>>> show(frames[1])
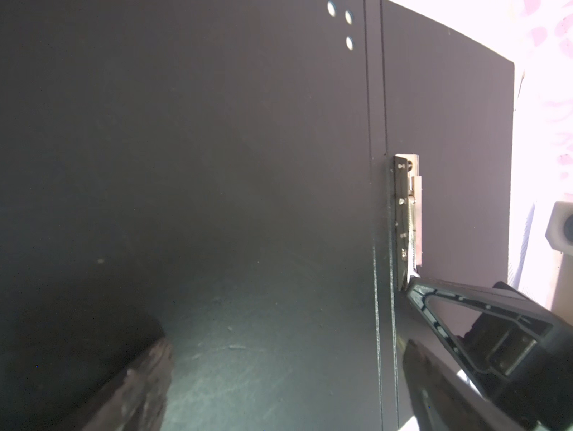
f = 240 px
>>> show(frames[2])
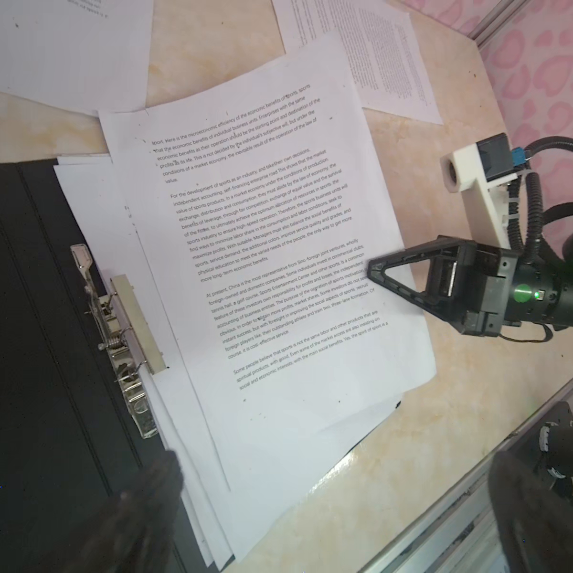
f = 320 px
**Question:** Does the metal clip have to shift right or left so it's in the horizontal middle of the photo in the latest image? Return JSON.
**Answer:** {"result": "right"}

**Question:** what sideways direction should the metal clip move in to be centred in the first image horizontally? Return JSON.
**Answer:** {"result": "left"}

